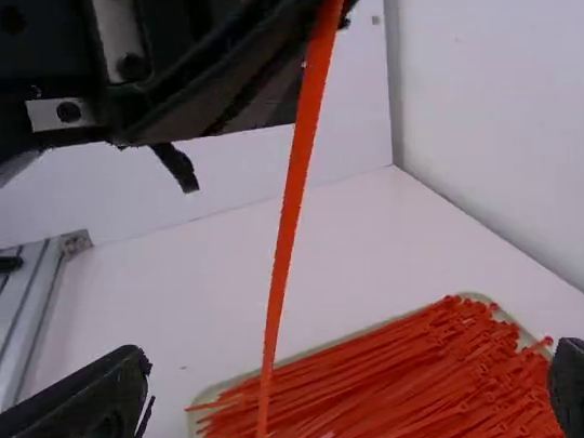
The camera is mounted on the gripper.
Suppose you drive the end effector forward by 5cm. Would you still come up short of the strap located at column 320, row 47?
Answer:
nope
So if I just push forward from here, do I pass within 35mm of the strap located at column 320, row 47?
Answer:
nope
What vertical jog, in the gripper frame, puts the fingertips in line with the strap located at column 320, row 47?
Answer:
up: 6.5cm
